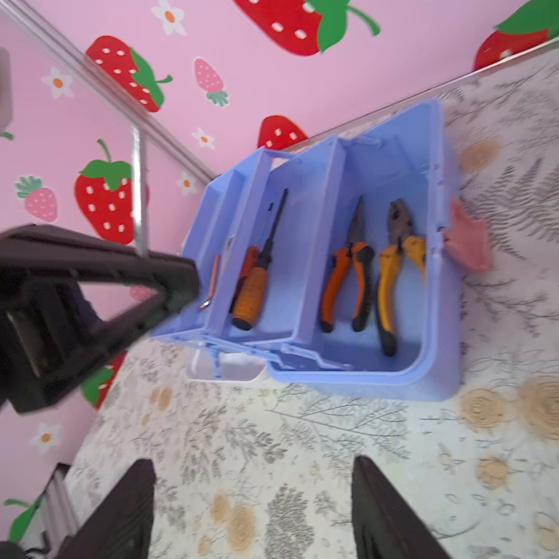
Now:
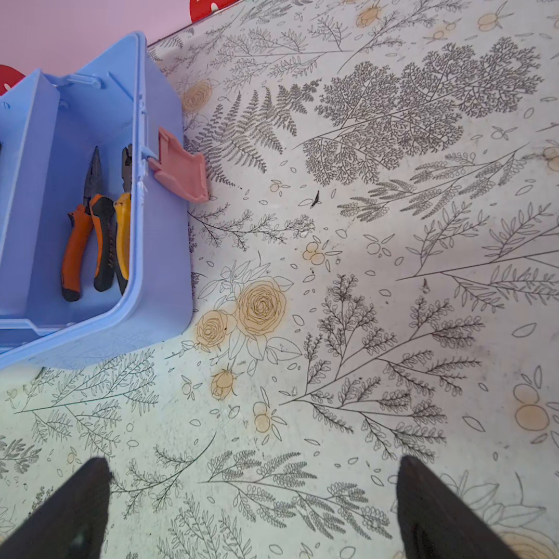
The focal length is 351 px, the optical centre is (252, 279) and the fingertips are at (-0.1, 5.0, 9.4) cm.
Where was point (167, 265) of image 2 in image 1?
[447, 336]
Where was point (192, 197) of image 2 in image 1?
[472, 267]
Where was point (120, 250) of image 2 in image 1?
[382, 301]
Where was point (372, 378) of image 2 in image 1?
out of view
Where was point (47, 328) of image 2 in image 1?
[329, 363]
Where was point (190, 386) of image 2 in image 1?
[449, 459]
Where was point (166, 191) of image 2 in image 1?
[450, 260]
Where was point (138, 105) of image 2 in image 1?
[434, 175]
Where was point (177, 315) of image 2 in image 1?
[444, 384]
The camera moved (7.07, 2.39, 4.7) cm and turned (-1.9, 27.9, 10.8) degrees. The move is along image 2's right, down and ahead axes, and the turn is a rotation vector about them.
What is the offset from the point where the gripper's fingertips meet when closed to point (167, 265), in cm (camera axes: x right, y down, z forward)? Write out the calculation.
In image 1: (447, 336)
Lens distortion: small
With the camera's turn undone = (447, 336) rotated by (1.9, -27.9, -10.8) degrees = (265, 300)
Disparity in x = 265 - 167 = 98 px
Pixels from centre = 265 - 252 = 13 px
Depth = (focal length · move right - pixels from centre · move ahead) / disparity = (351 · 7.07 - 13 · 4.7) / 98 = (2481.57 - 61.1) / 98 = 2420.47 / 98 = 24.7 cm
Right of the camera = (x - centre x) · depth / focal length = (167 - 252) · 24.7 / 351 = -6.0 cm
Down from the camera = (y - centre y) · depth / focal length = (265 - 279) · 24.7 / 351 = -1.0 cm
Offset = (right, down, depth) - fingertips = (-6.0, -1.0, 24.7) - (-0.1, 5.0, 9.4) = (-5.9, -6.0, 15.3) cm
Between the fingers? no
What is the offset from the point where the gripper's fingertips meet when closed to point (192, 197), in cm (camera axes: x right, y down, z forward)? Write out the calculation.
In image 1: (472, 267)
Lens distortion: small
With the camera's turn undone = (472, 267) rotated by (1.9, -27.9, -10.8) degrees = (273, 238)
Disparity in x = 273 - 192 = 81 px
Pixels from centre = 273 - 252 = 21 px
Depth = (focal length · move right - pixels from centre · move ahead) / disparity = (351 · 7.07 - 21 · 4.7) / 81 = (2481.57 - 98.7) / 81 = 2382.87 / 81 = 29.4 cm
Right of the camera ≈ -5.1 cm
Down from the camera ≈ -6.4 cm
Offset = (right, down, depth) - fingertips = (-5.1, -6.4, 29.4) - (-0.1, 5.0, 9.4) = (-5.0, -11.4, 20.0) cm
Between the fingers? no
